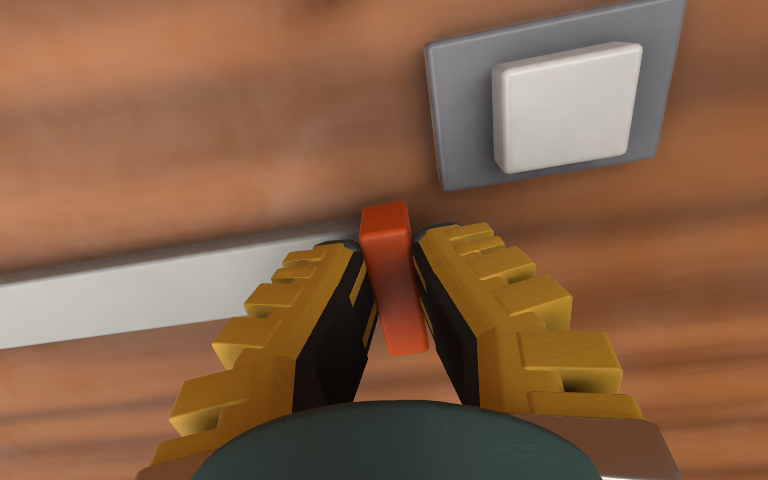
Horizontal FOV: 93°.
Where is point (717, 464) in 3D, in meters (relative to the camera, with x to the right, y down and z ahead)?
(0.218, 0.147, 0.237)

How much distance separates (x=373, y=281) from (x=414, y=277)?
14mm

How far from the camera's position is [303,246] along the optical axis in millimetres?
141

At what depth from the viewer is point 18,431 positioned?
0.229 metres

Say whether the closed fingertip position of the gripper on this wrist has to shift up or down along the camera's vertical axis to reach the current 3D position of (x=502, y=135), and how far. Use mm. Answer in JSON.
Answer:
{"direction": "up", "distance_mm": 47}

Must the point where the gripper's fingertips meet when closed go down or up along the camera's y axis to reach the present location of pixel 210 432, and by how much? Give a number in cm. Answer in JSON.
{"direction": "down", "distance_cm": 1.8}

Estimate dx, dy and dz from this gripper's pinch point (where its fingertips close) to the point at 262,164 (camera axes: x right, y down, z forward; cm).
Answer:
(-4.9, -4.5, 1.9)

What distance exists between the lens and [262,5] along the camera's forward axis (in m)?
0.111

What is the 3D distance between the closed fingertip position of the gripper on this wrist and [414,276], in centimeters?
0.8

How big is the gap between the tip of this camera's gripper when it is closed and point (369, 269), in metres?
0.010

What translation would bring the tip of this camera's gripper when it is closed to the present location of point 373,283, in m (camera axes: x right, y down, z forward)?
(-0.007, -0.002, 0.003)

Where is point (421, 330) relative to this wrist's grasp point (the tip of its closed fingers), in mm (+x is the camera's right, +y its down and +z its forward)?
(10, 16, 14)

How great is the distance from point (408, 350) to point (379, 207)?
5.5 centimetres

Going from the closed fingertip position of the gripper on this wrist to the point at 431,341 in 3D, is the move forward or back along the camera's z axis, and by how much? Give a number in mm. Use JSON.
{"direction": "forward", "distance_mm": 66}

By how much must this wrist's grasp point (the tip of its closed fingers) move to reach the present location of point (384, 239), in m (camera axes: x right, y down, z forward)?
(-0.003, -0.016, -0.006)

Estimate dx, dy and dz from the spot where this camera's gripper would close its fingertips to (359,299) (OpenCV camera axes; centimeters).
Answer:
(-1.1, 0.2, -0.8)

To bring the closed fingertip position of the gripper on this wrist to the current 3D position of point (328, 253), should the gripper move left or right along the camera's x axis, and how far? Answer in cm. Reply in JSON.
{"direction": "left", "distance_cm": 2.0}

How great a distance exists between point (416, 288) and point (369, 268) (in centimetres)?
1.8

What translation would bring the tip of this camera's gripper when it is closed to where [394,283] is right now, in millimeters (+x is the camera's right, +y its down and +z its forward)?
(0, -2, 3)

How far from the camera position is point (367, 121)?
128mm
